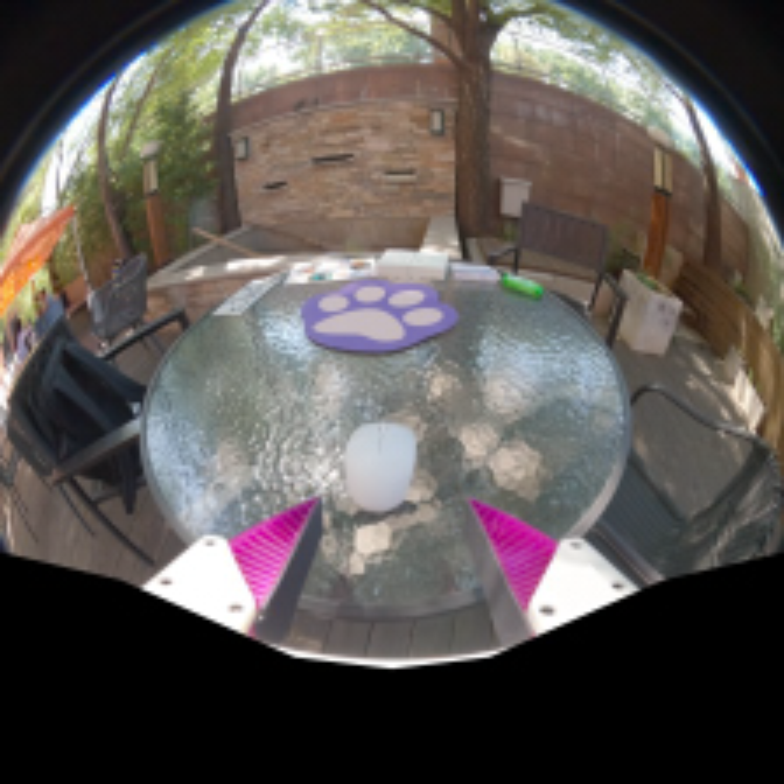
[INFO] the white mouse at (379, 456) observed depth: 24.9 centimeters
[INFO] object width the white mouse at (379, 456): 5.2 centimeters
